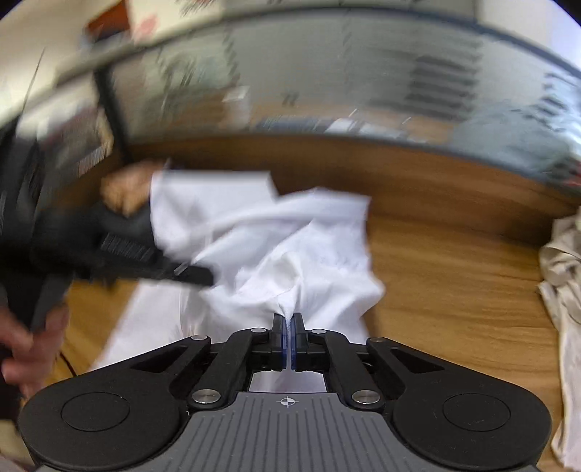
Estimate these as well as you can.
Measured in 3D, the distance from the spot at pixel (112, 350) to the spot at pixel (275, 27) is 513 mm.
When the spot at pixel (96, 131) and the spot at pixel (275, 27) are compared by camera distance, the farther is the spot at pixel (96, 131).
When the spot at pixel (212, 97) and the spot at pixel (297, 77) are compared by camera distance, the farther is the spot at pixel (212, 97).
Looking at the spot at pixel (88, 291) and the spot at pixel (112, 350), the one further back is the spot at pixel (88, 291).
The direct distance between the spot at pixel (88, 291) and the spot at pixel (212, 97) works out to 416 mm.
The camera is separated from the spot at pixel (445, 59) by 264 mm.
